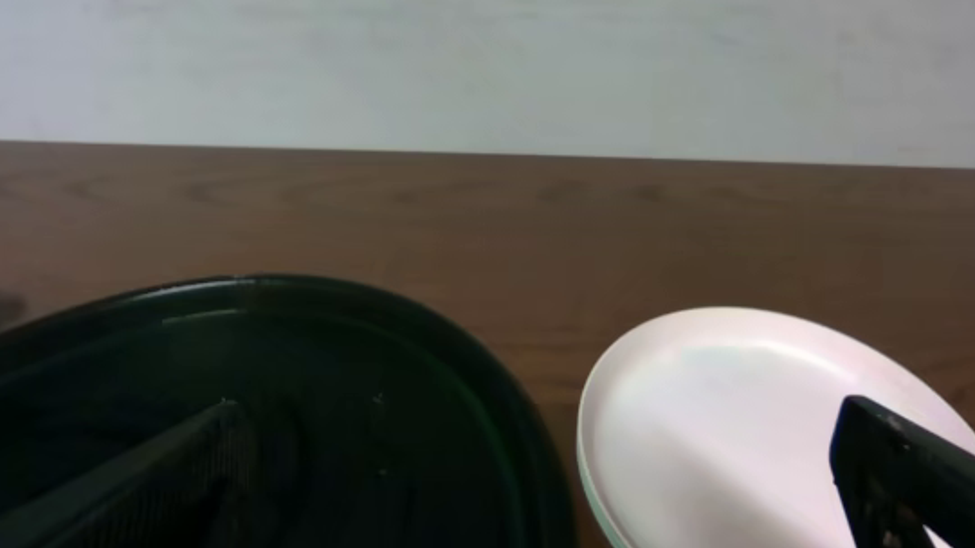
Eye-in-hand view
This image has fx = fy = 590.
(1) How far away along the pointing direction is the tray seen at x=321, y=383 from the gripper fingertips, in mm? Digits only.
Solution: 192
(2) What's the approach distance from the fingertips to the white plate seen at x=754, y=420, in mm? Digits only.
Solution: 170
(3) Where's the white plate seen at x=754, y=420 relative to the claw, left or right?
Solution: right
(4) Exercise: find the lateral displacement from the fingertips to the tray seen at x=321, y=383. (Unit: mm) Digits only. Count right as positive.
Solution: -120
